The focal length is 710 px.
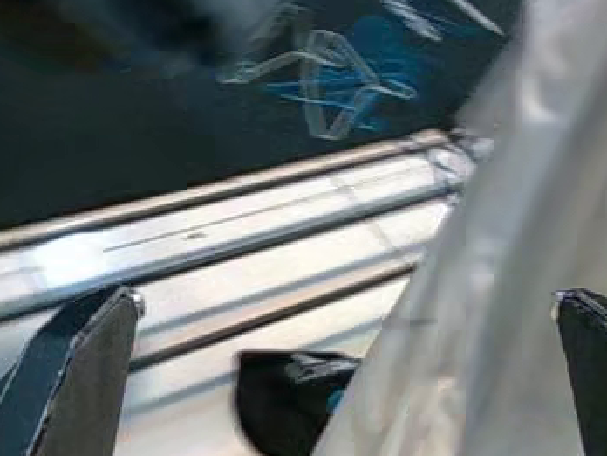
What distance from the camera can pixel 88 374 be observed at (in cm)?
8.8

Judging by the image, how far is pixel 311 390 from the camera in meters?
0.887

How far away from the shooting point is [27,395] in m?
0.079

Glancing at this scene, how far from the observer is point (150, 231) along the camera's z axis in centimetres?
99.7

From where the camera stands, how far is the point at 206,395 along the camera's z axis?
86.6 centimetres

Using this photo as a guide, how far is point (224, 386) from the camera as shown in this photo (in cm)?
88.0

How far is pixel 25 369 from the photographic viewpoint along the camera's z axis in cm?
8.4

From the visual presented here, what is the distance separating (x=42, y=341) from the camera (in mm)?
90

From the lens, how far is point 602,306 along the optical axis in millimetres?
102
